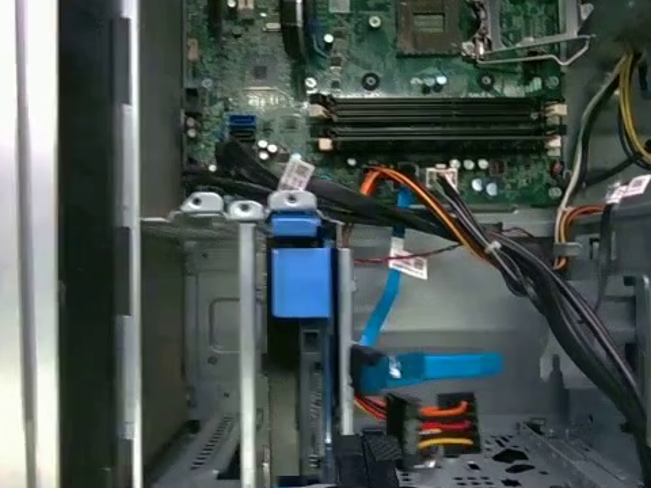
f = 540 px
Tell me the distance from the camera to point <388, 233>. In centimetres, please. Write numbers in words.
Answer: thirty-five centimetres
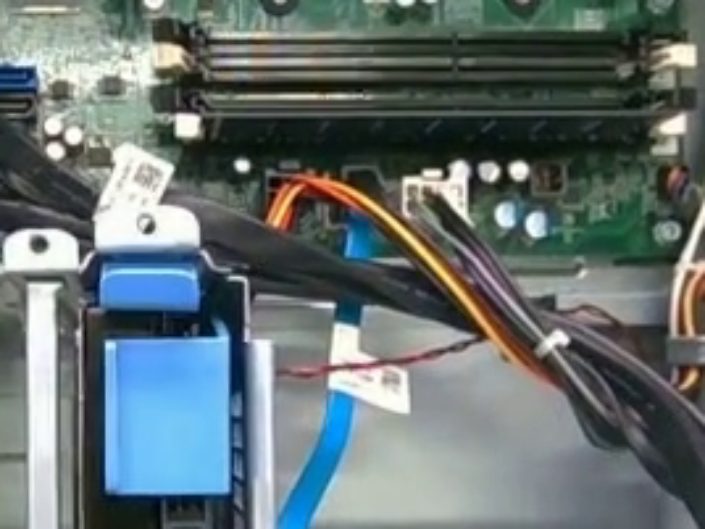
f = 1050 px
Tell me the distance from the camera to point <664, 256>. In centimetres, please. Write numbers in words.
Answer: thirty-five centimetres
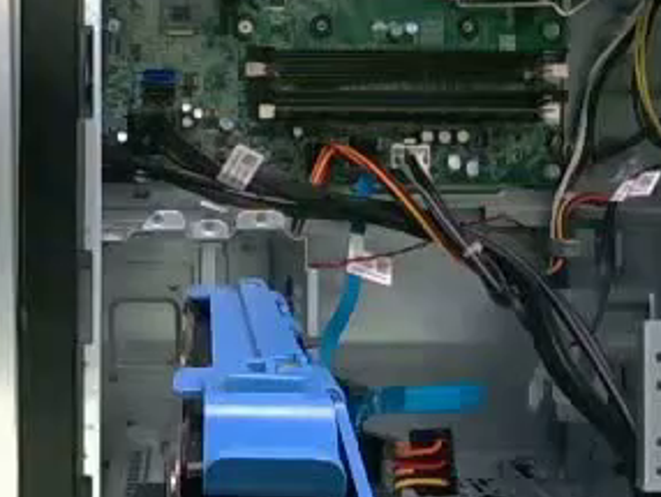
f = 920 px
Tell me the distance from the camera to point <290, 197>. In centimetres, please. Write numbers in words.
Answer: forty centimetres
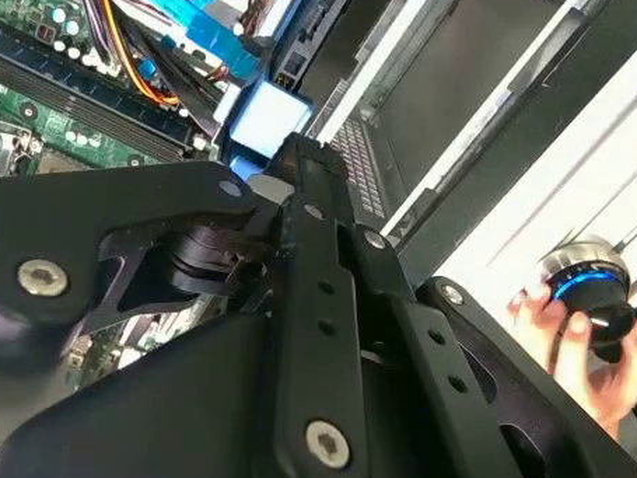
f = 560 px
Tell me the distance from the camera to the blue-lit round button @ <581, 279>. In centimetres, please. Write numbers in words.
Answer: forty-three centimetres
